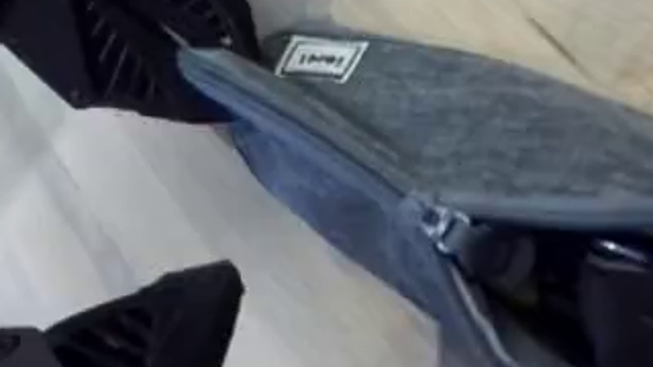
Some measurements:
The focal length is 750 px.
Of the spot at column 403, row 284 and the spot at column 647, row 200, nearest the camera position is the spot at column 647, row 200.
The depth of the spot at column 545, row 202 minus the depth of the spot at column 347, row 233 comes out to -58mm.
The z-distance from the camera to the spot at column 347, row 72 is 288mm.
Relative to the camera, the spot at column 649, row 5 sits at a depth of 268mm.
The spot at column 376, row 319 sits 318mm from the camera.
